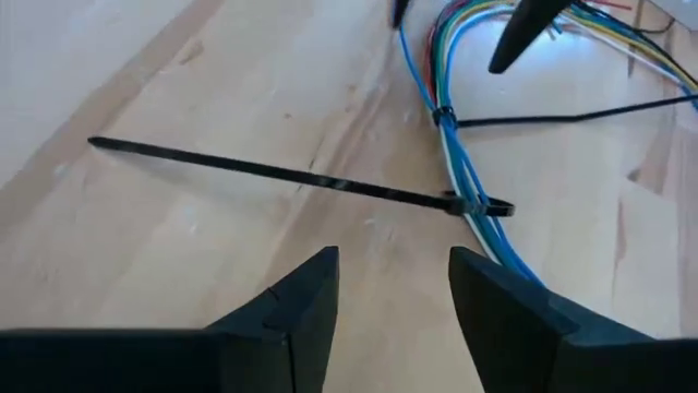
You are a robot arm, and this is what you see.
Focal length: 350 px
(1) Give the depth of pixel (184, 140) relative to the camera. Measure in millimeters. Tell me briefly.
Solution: In camera coordinates, pixel (184, 140) has a depth of 165 millimeters.
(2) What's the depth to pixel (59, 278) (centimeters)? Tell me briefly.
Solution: In this image, the depth of pixel (59, 278) is roughly 13.4 centimeters.
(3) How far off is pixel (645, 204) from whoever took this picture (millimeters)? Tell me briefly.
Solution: Measured from the camera, pixel (645, 204) is 231 millimeters away.
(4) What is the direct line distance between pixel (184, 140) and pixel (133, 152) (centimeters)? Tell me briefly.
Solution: From pixel (184, 140) to pixel (133, 152) it is 2.2 centimeters.
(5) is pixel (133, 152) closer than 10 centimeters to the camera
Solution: No
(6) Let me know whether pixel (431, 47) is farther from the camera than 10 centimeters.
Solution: Yes
